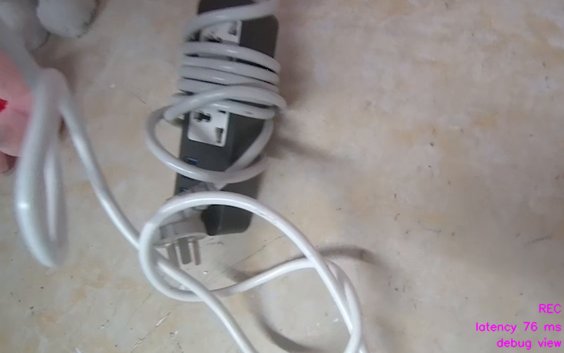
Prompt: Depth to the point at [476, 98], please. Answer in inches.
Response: Approx. 8.7 in.

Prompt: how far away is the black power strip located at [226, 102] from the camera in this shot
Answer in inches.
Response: Approx. 9.6 in.

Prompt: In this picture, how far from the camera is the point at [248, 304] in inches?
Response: Approx. 10.4 in.

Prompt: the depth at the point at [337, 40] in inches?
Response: Approx. 11.5 in.

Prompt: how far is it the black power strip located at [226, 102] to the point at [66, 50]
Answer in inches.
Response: Approx. 12.3 in.

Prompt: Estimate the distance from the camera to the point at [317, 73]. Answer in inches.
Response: Approx. 11.5 in.

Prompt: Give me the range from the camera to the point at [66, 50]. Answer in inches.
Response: Approx. 18.3 in.

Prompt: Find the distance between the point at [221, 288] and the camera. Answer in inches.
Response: Approx. 10.7 in.

